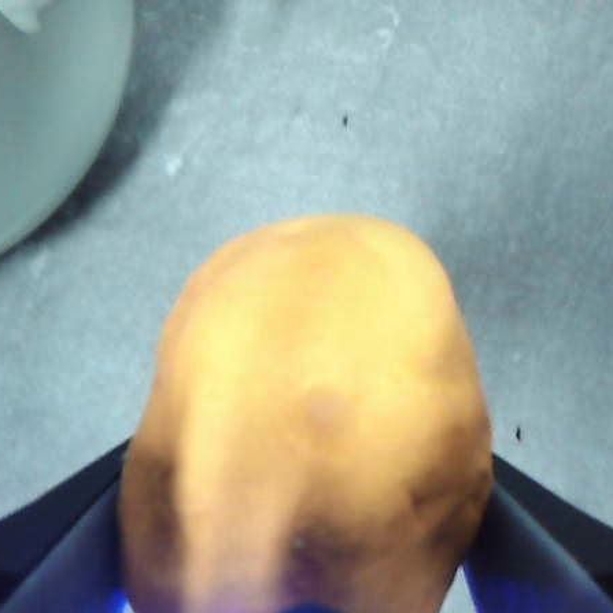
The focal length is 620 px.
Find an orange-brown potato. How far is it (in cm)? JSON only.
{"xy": [309, 413], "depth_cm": 8.1}
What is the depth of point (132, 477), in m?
0.098
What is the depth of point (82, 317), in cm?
30.2
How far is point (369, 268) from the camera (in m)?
0.093
